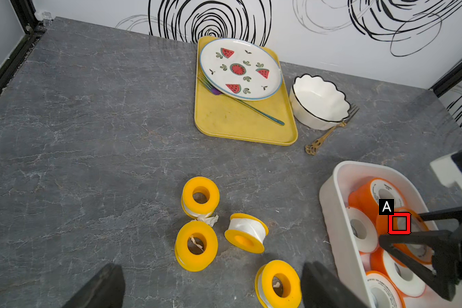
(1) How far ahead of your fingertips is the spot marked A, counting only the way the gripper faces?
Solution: 17.7 cm
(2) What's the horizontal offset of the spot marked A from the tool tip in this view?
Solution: 26.5 cm to the right
